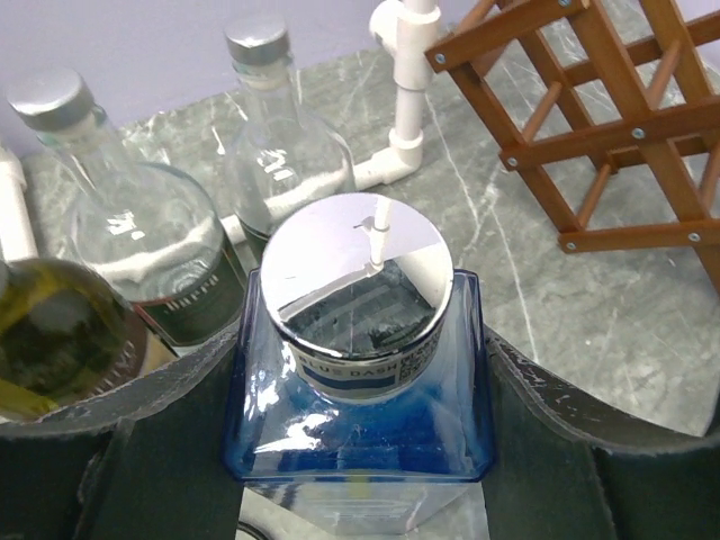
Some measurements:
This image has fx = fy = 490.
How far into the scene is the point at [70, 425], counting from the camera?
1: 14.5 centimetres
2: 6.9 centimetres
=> 2
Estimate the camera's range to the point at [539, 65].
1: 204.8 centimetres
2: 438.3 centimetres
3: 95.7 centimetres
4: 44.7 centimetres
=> 4
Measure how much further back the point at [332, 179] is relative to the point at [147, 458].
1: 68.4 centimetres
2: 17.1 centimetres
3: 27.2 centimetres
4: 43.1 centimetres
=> 3
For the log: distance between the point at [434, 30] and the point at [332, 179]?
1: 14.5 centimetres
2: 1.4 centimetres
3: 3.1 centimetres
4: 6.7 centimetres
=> 1
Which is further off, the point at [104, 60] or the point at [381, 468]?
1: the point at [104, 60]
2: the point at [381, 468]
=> 1
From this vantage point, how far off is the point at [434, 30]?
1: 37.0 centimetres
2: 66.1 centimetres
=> 1
